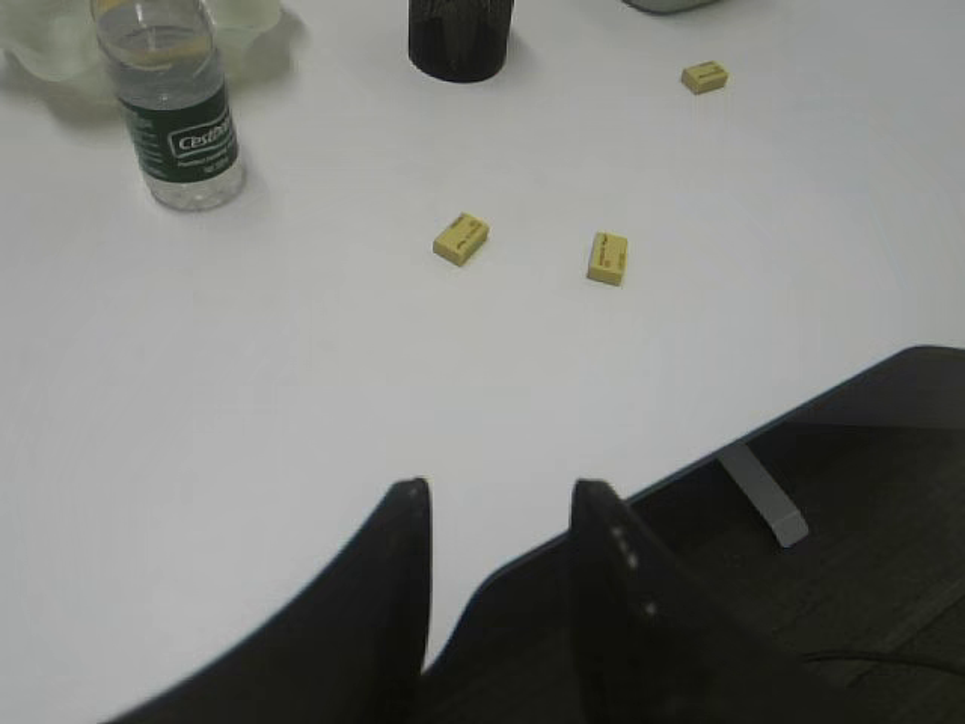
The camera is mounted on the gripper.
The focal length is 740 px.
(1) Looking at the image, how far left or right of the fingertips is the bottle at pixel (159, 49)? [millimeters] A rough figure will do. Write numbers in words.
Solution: Left: one hundred sixty-eight millimetres.
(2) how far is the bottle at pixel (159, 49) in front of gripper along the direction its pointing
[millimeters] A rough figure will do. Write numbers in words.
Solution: Three hundred four millimetres.
